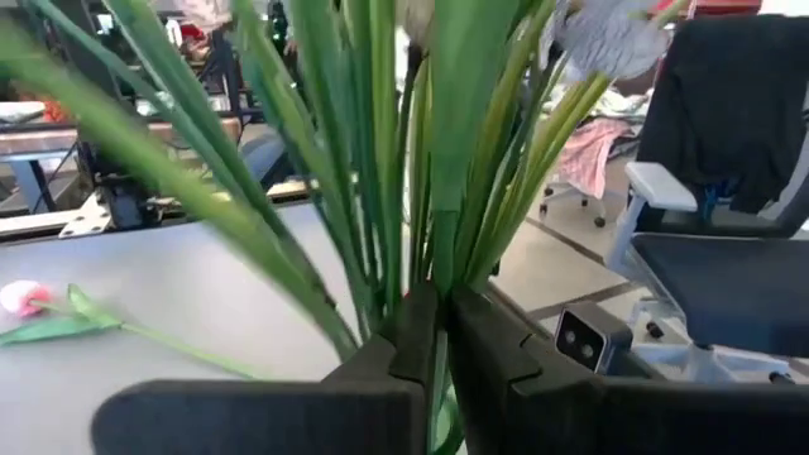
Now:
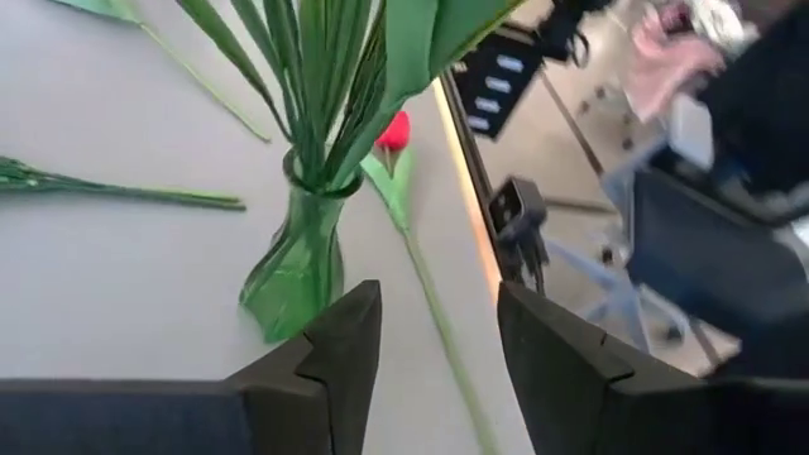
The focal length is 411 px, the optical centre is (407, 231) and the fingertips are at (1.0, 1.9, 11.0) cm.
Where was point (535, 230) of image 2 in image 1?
[628, 353]
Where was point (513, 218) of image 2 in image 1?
[600, 351]
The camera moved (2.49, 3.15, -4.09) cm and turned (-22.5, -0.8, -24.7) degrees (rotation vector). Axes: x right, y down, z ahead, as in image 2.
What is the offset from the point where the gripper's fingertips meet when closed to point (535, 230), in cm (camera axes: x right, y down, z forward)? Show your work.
Same point in image 1: (628, 353)
Lens distortion: small
Corrected for the turn = (628, 353) rotated by (22.5, 0.8, 24.7) degrees = (585, 269)
Shift in x = 585 - 535 = 50 px
Pixels from centre = 585 - 407 = 178 px
Depth = (focal length · move right - pixels from centre · move ahead) / shift = (411 · 2.49 - 178 · (-4.09)) / 50 = (1023.39 - (-728.02)) / 50 = 1751.41 / 50 = 35.0 cm
Right of the camera = (x - centre x) · depth / focal length = (535 - 407) · 35.0 / 411 = 10.9 cm
Down from the camera = (y - centre y) · depth / focal length = (230 - 231) · 35.0 / 411 = -0.1 cm
From the fingertips = (right, down, depth) - fingertips = (10.9, -0.1, 35.0) - (1.0, 1.9, 11.0) = (9.9, -2.0, 24.0) cm
Between the fingers? no
